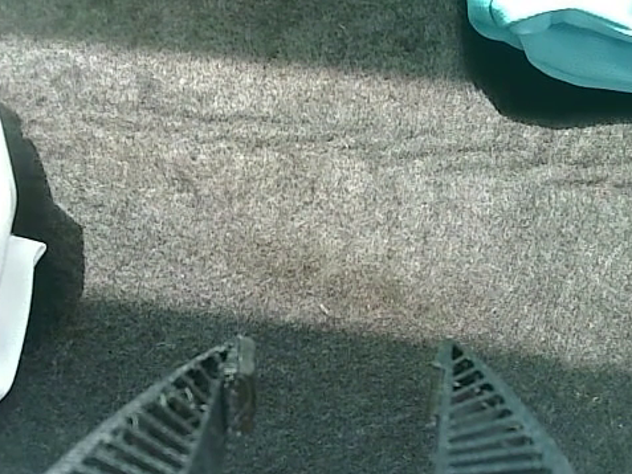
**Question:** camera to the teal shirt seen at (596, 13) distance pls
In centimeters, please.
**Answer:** 19.6

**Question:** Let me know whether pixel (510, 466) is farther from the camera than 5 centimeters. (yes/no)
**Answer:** yes

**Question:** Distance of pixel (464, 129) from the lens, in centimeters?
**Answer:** 22.7

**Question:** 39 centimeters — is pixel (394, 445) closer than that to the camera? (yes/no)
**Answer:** yes

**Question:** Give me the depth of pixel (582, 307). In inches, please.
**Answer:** 8.5

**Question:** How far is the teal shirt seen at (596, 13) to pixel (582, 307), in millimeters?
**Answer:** 96

